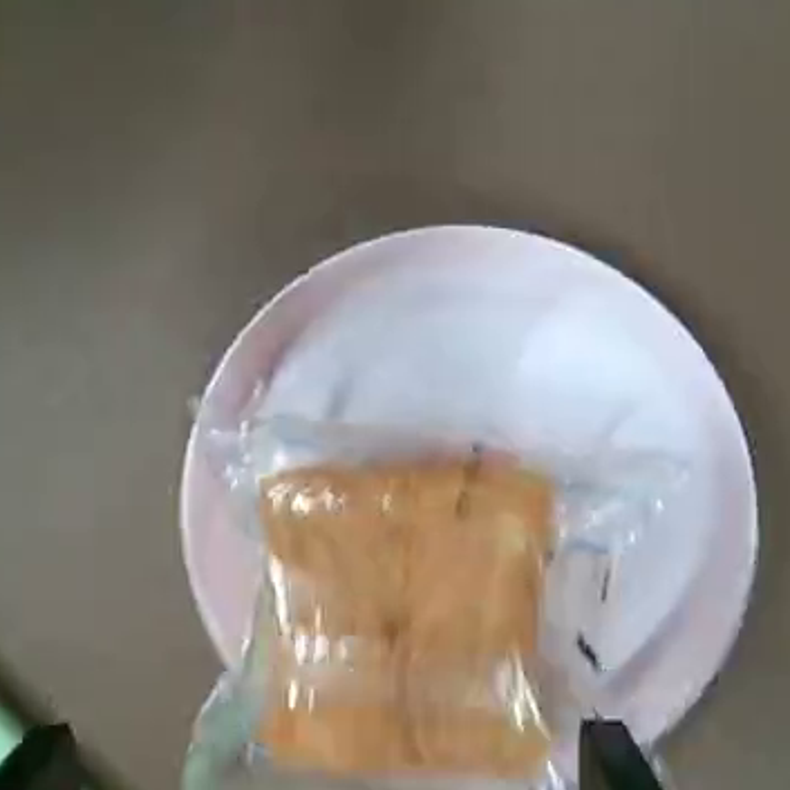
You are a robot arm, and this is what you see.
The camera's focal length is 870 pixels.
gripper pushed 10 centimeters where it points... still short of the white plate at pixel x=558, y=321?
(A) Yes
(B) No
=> A
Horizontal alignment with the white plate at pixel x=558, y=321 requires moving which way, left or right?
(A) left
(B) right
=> B
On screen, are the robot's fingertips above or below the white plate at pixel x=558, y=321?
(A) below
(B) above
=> A
